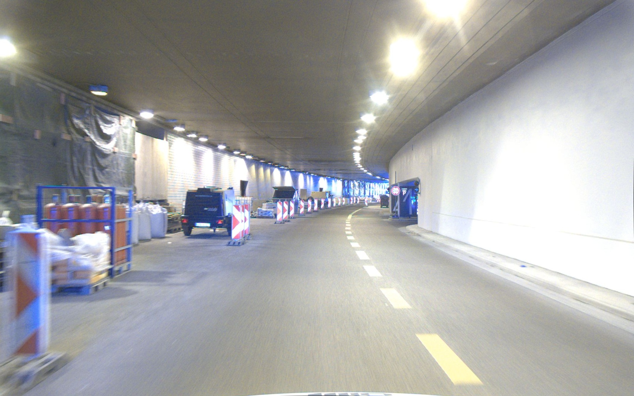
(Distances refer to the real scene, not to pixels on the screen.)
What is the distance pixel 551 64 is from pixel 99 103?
43.9 ft

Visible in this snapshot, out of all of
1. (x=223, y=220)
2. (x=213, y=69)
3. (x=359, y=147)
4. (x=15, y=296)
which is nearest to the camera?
(x=15, y=296)

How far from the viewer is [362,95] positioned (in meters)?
16.0

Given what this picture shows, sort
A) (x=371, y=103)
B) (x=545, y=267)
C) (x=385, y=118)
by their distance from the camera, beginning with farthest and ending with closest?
(x=385, y=118), (x=371, y=103), (x=545, y=267)

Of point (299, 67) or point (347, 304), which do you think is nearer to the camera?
point (347, 304)

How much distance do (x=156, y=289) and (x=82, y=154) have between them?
9.05 m

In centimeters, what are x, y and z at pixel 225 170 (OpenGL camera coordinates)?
(-655, 157, -3625)

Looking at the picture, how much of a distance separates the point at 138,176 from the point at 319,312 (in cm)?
1550

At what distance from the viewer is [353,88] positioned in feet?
49.9

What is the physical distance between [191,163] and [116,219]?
1886 cm

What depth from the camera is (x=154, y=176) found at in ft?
73.8

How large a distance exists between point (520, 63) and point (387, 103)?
5926mm

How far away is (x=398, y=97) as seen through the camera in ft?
51.0

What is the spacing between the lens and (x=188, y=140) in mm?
27700

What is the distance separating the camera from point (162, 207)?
2334 centimetres

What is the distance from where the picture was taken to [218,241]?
17972mm

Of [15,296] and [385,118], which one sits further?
[385,118]

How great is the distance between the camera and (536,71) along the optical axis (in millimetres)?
11305

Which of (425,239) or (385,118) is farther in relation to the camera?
(385,118)

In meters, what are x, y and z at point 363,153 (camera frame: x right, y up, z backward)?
(2.89, 2.78, -37.53)

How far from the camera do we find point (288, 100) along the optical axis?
17.3m

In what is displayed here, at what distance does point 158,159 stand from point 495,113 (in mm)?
14704

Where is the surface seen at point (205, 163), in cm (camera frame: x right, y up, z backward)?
(-683, 172, -3116)
